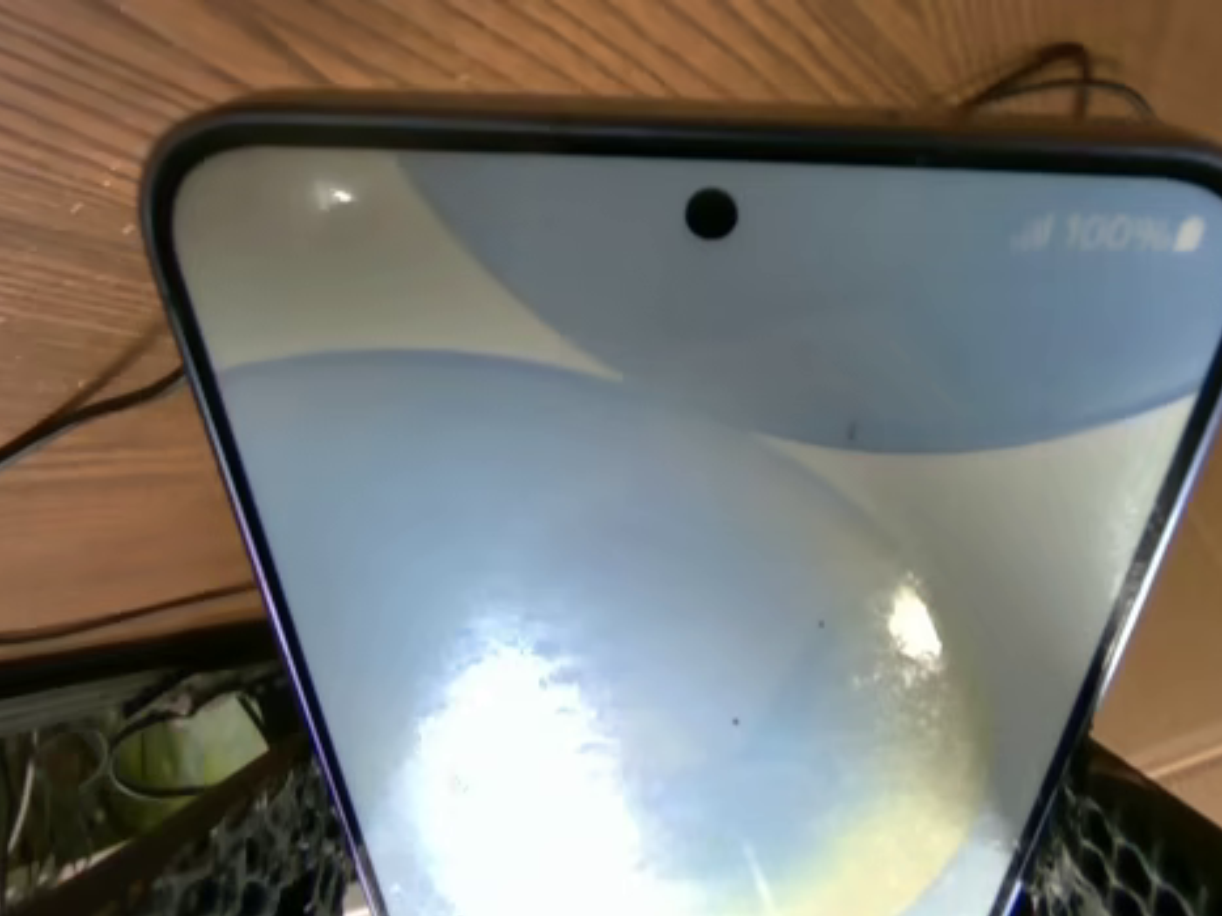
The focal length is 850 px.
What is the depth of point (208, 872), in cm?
6.6
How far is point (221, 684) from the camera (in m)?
0.506
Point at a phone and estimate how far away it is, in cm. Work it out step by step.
Position in the image: (710, 396)
Edges: (239, 516), (1176, 516)
Span in pixels = 1176 − 239 = 937 px
Real span ≈ 7.7 cm
Depth = focal length × real span / span in pixels = 850 × 7.7 / 937 = 7.0 cm
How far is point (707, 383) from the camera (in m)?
0.064
